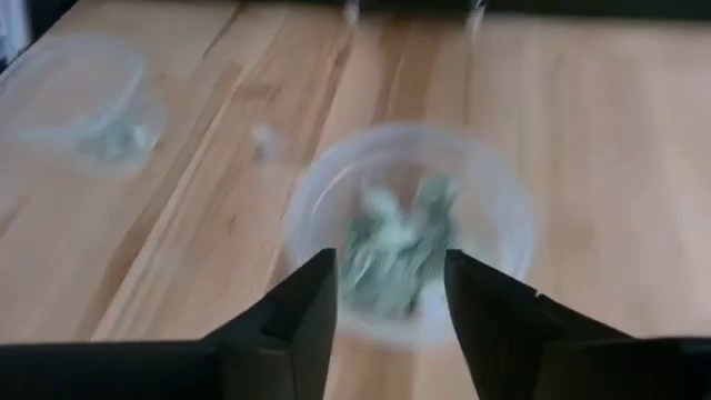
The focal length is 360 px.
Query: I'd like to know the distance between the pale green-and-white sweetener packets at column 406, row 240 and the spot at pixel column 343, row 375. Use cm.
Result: About 7.3 centimeters, straight-line.
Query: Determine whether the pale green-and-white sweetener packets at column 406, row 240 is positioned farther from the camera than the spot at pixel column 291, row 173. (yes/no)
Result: No.
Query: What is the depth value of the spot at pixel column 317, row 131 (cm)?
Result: About 25.2 centimeters.
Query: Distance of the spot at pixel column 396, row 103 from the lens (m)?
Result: Roughly 0.259 meters.
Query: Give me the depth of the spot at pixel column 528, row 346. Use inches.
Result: I'd estimate 2.5 inches.
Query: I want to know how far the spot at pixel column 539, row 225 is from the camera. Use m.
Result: Around 0.199 meters.
